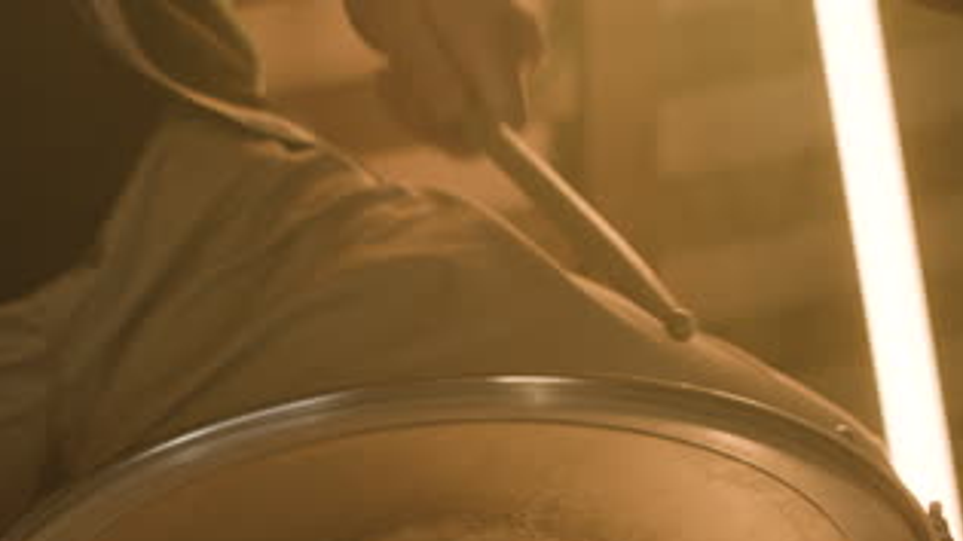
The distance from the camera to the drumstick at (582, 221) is 1177 mm.
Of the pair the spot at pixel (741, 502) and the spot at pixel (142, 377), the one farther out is the spot at pixel (142, 377).
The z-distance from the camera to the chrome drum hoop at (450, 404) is 1130 mm.
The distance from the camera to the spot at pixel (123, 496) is 1087 mm.
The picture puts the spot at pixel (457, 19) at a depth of 1267 mm.
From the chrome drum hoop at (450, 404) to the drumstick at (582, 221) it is 105 mm.
